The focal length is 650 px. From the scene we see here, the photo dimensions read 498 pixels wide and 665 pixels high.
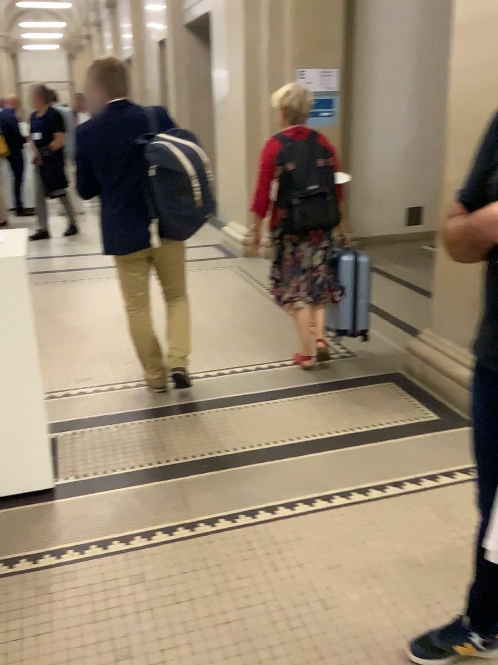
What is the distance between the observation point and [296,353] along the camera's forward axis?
158 inches

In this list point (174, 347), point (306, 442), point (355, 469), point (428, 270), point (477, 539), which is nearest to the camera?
point (477, 539)

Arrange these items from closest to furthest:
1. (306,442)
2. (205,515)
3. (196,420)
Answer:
(205,515), (306,442), (196,420)

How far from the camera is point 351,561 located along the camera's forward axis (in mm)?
2256

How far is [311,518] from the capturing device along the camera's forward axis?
250 cm

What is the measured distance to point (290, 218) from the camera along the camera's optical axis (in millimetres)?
3467

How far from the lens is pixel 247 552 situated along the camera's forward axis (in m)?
2.32

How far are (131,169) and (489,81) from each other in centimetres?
170

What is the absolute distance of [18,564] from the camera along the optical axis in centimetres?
231

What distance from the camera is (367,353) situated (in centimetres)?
410

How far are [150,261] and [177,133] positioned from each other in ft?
2.24

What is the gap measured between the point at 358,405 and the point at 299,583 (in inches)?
55.2

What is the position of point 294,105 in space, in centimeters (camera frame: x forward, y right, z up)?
(350, 24, 122)

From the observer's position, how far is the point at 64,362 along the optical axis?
4.03m

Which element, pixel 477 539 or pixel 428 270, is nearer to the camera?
pixel 477 539

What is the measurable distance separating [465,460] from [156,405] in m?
1.57

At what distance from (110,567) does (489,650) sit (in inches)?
48.7

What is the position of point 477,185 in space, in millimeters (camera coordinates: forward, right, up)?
(1478, 519, 335)

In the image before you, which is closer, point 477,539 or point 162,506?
point 477,539

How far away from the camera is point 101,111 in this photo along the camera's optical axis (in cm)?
318

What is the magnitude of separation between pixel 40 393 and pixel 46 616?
0.85m

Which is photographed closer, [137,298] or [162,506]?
[162,506]

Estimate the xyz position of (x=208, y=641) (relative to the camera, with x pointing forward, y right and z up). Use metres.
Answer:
(1.93, -0.12, -0.91)
